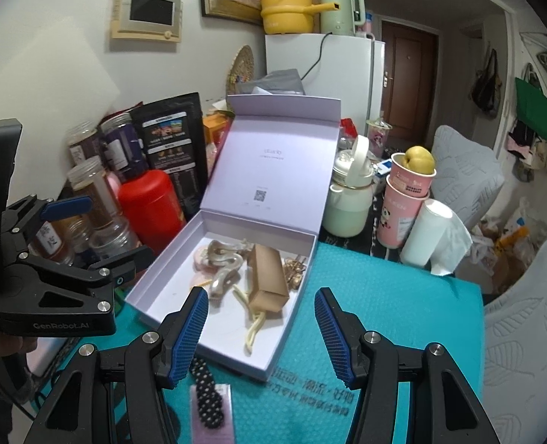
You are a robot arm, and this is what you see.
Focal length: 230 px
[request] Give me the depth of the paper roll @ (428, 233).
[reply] Close to 33.9 centimetres.
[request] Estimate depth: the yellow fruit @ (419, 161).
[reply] Looks like 30.7 centimetres.
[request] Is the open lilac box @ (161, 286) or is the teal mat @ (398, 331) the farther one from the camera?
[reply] the open lilac box
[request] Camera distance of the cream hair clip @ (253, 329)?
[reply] Its depth is about 28.3 centimetres.
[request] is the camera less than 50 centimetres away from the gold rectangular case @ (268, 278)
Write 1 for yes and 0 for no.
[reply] 1
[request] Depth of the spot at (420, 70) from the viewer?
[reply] Maybe 239.4 centimetres.
